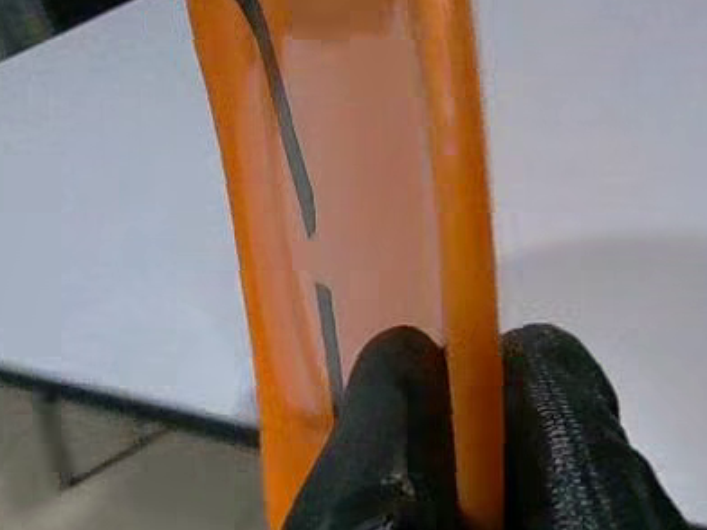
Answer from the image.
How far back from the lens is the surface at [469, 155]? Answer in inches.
Depth: 2.4 inches.
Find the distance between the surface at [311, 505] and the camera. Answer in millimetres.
The depth is 65 millimetres.
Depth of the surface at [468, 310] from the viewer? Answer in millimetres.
63 millimetres.
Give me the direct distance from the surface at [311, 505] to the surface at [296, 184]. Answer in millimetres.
Somewhere around 102 millimetres.
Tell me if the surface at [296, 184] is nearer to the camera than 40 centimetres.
yes
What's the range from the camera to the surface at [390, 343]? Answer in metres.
Maybe 0.083 metres.
